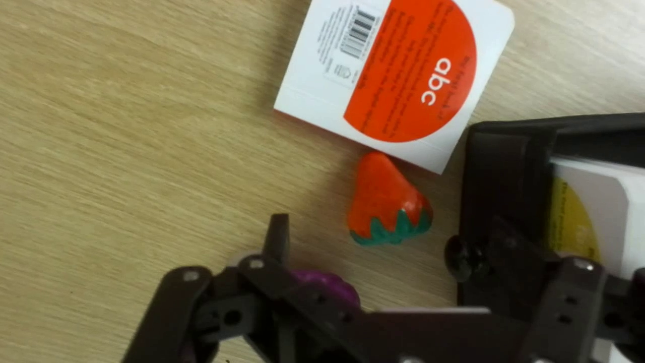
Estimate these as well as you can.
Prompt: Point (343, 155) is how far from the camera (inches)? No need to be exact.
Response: Its depth is about 8in.

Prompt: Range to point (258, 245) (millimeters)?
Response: Estimated at 217mm.

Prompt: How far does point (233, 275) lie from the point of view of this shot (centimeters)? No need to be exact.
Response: Roughly 12cm.

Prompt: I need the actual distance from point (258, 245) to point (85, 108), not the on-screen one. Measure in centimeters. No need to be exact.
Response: Around 12cm, point to point.

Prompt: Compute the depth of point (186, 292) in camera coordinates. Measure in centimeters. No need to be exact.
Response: 10cm from the camera.

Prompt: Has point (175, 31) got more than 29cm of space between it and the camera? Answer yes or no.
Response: No.

